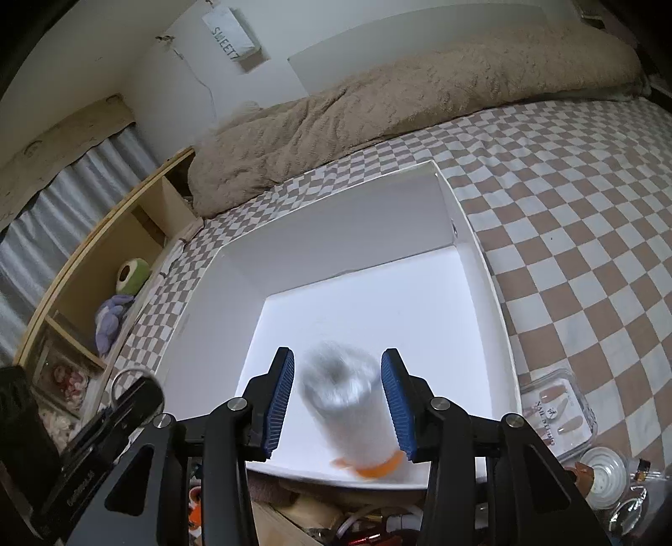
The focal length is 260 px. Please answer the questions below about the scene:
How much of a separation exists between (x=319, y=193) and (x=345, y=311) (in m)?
0.363

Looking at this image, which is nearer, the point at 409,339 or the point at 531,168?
the point at 409,339

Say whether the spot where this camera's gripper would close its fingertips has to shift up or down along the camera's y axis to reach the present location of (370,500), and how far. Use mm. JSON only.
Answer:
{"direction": "down", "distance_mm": 73}

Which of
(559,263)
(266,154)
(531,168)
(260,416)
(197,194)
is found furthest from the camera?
(197,194)

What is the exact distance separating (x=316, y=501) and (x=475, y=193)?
16.63 inches

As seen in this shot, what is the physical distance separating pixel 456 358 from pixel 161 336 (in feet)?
1.962

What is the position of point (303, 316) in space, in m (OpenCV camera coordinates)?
(-0.047, 0.037, 0.342)

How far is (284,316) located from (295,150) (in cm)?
60.4

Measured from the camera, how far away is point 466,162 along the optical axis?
1.297 ft

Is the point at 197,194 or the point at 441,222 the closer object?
the point at 441,222

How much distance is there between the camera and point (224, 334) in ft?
1.050

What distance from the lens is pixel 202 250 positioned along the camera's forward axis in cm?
70.9

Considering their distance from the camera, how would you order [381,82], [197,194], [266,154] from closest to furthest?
[381,82] → [266,154] → [197,194]

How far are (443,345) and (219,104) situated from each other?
1.243 meters

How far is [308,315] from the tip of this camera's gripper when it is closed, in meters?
0.212

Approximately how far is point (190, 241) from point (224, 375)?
2.304ft

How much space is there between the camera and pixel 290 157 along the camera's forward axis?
0.740 metres

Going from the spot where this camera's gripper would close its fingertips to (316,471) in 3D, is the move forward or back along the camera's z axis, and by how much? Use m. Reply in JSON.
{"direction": "forward", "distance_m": 0.066}

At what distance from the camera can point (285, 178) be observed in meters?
0.770

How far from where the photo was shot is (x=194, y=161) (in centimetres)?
82.9

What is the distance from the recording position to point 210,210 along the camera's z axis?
2.822 ft

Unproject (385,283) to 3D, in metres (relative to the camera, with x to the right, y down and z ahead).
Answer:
(0.057, -0.006, 0.309)

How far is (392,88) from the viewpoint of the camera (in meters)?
0.590

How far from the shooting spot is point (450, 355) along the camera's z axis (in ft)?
0.702

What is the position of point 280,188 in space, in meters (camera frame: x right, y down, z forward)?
(-0.181, -0.315, 0.761)

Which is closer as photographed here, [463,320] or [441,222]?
[463,320]

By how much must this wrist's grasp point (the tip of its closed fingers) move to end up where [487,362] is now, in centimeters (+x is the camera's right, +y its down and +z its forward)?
(12.3, 2.5, 5.4)
